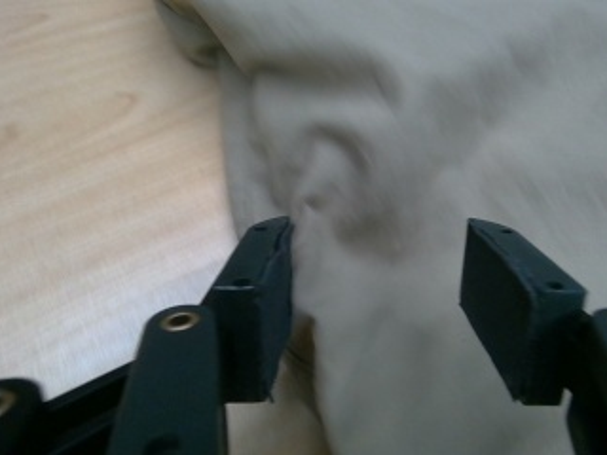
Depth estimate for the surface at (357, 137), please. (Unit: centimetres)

13.8

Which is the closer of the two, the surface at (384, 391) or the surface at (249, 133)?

surface at (384, 391)

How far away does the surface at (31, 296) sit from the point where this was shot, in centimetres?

12.8

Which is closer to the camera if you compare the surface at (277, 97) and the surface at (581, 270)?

surface at (581, 270)

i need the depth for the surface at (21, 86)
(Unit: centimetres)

17.0

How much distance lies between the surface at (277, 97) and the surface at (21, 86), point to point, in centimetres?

10.2

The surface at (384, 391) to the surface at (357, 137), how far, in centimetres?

8.1

